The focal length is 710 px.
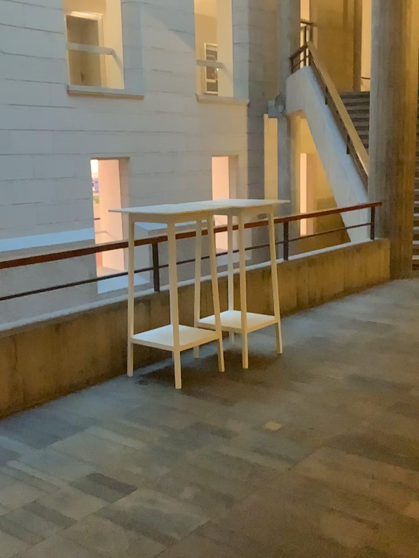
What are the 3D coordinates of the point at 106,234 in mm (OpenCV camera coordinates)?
(-682, -294, 4717)

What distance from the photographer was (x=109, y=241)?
471 cm

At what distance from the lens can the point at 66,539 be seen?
288 centimetres

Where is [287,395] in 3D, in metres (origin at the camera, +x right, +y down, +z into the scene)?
(0.49, 0.74, 4.52)

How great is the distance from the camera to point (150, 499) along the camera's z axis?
321cm

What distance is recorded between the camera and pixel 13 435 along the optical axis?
399cm

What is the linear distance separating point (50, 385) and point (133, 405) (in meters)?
0.59

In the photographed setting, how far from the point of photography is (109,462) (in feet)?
11.9

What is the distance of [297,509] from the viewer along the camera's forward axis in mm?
3084

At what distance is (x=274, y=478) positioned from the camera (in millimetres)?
3384

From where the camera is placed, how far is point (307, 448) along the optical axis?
12.2ft

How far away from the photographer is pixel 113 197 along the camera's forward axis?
15.5 feet

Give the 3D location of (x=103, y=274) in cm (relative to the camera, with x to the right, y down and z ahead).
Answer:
(-71, -3, 478)
